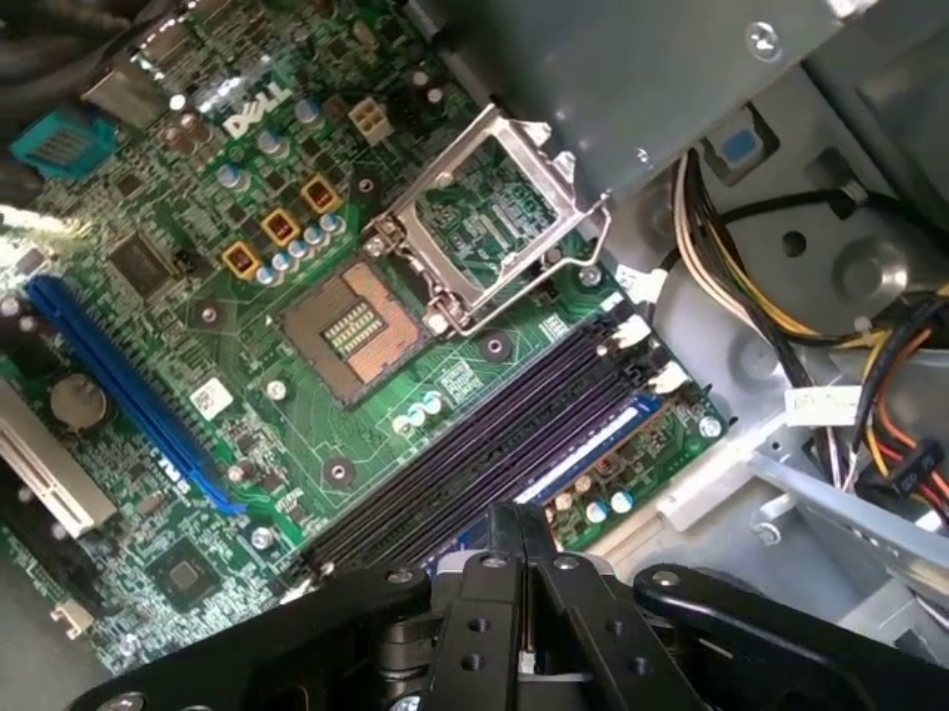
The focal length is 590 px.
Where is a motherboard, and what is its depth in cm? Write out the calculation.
Location: (258, 406)
Edge pixels: (79, 108), (435, 552)
Span in the image = √((435 - 79)² + (552 - 108)²) = 569 px
Actual span ≈ 19.4 cm
Depth = focal length · actual span / span in the image = 590 · 19.4 / 569 = 20.1 cm
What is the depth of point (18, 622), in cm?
21.0
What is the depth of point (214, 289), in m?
0.213
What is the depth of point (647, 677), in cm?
7.5
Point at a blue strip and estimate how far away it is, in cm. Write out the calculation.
Location: (48, 292)
Edge pixels: (34, 277), (233, 513)
Span in the image = √((233 - 34)² + (513 - 277)²) = 309 px
Actual span ≈ 10.7 cm
Depth = focal length · actual span / span in the image = 590 · 10.7 / 309 = 20.4 cm
